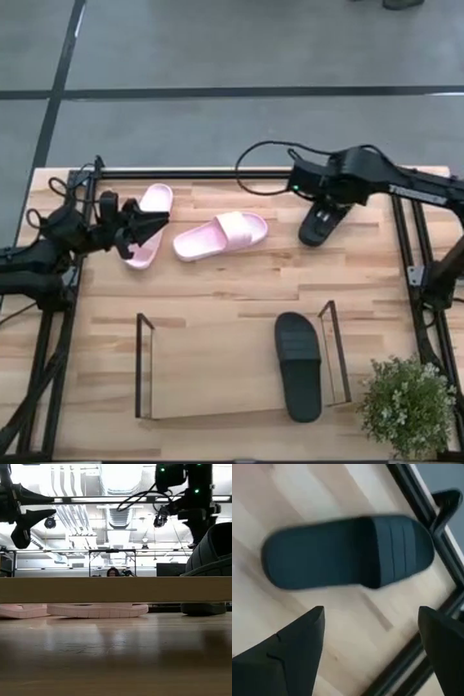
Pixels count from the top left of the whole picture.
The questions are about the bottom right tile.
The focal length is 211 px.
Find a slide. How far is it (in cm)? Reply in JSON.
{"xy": [346, 551], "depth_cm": 26.5}
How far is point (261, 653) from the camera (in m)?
0.06
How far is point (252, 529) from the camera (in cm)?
24.4
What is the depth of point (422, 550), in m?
0.30
